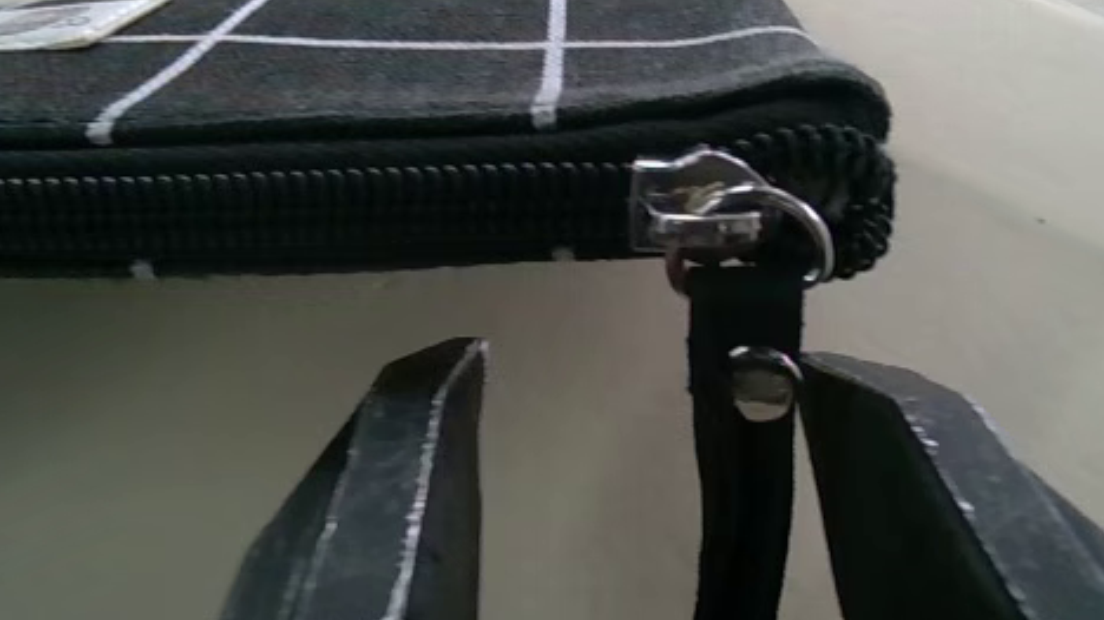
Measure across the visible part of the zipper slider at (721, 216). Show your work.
Physical size ≈ 1.7 cm
Endpoints: (630, 220), (816, 213)
Size in the image = sqrt((816 - 630)^2 + (220 - 213)^2) = 186 px
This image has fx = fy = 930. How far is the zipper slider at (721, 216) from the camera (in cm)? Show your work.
Distance = focal length * physical size / size in the image = 930 * 1.7 / 186 = 8.5 cm
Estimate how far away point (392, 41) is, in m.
0.120
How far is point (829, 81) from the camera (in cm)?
9.1
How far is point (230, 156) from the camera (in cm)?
8.9
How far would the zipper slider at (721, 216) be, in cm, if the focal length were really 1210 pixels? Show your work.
Distance = focal length * physical size / size in the image = 1210 * 1.7 / 186 = 11.1 cm
